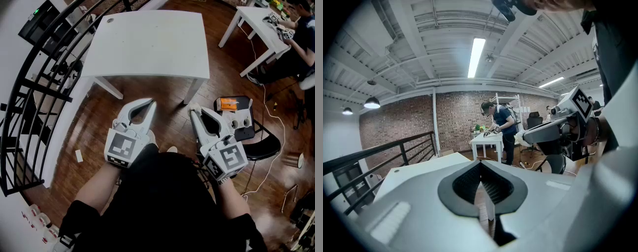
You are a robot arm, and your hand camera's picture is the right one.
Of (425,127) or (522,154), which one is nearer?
(522,154)

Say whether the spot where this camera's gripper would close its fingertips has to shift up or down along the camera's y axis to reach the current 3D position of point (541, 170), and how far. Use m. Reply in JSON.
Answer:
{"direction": "down", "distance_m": 0.530}

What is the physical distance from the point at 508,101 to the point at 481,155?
7.895 feet

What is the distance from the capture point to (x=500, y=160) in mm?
1331

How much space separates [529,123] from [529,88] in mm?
2447

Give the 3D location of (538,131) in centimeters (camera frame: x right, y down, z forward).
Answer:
(10.7, 1.4, 11.9)

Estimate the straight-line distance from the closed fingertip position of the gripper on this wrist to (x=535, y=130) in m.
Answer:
0.106

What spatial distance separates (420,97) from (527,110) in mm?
5105

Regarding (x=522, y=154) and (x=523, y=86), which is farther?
(x=523, y=86)

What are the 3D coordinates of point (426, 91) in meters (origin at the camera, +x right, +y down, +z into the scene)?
(-2.126, -1.268, 2.386)

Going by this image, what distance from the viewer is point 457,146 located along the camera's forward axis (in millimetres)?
2720

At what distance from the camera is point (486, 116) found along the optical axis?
9.898 feet

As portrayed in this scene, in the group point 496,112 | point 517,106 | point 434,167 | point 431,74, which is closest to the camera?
point 434,167

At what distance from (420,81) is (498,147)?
350.7 centimetres

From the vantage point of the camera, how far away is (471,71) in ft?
5.464

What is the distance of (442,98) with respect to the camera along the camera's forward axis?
2578 millimetres

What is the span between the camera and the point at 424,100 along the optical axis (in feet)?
7.857

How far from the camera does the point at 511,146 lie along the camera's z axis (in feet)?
4.020

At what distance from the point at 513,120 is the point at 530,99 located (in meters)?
3.895

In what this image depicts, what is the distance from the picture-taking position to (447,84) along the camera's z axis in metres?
2.590

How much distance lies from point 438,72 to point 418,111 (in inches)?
62.66

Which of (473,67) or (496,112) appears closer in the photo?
(496,112)

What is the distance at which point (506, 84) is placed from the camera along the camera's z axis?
3.016 m

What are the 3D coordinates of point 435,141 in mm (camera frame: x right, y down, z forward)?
(-1706, 638, 2488)

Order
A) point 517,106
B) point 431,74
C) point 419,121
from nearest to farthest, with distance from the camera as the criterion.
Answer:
1. point 431,74
2. point 419,121
3. point 517,106

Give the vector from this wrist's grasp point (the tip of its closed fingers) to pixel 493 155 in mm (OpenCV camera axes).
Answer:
(392, 967, 2229)

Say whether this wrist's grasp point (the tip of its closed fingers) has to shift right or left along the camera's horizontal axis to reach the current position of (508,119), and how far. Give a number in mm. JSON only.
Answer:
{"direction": "right", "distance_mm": 384}
